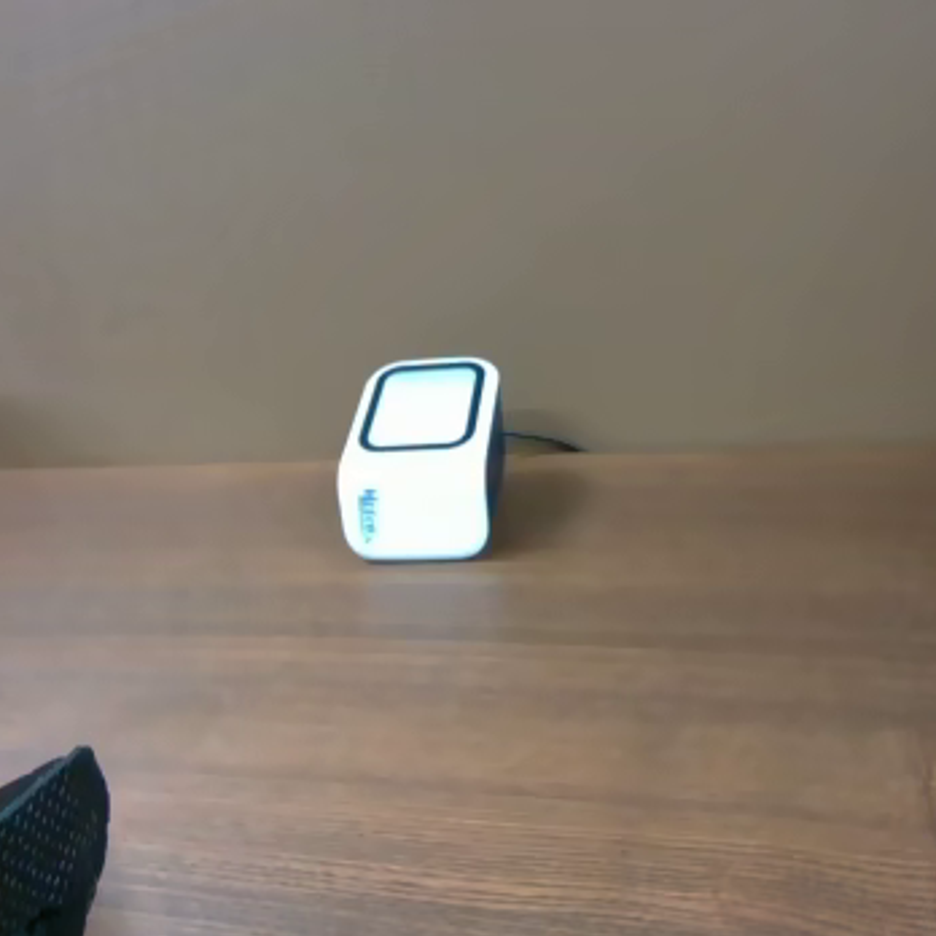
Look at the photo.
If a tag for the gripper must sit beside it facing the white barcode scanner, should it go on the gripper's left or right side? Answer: left
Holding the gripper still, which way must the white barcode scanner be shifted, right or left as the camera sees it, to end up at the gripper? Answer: right
